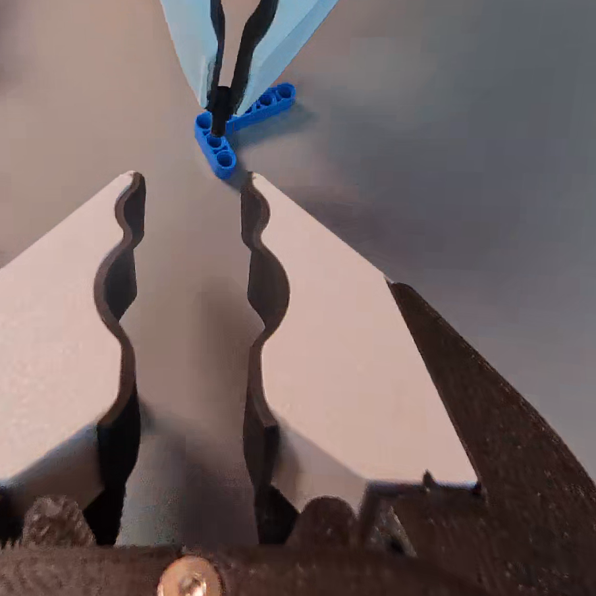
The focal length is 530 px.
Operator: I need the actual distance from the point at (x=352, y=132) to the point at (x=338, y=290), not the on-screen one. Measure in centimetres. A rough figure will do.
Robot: The real-world distance between the point at (x=352, y=132) and the point at (x=338, y=290) is approximately 12 centimetres.
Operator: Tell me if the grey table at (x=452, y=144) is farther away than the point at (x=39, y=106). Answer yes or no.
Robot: yes
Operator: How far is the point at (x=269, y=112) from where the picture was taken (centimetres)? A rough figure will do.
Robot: In camera coordinates, the point at (x=269, y=112) has a depth of 19 centimetres.
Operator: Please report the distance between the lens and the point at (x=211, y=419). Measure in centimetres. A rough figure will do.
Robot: From the viewpoint of this photo, the point at (x=211, y=419) is 16 centimetres away.
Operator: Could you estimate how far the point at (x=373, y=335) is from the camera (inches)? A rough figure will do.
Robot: The point at (x=373, y=335) has a depth from the camera of 4 inches.
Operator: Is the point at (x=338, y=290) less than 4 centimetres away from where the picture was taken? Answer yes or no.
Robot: no
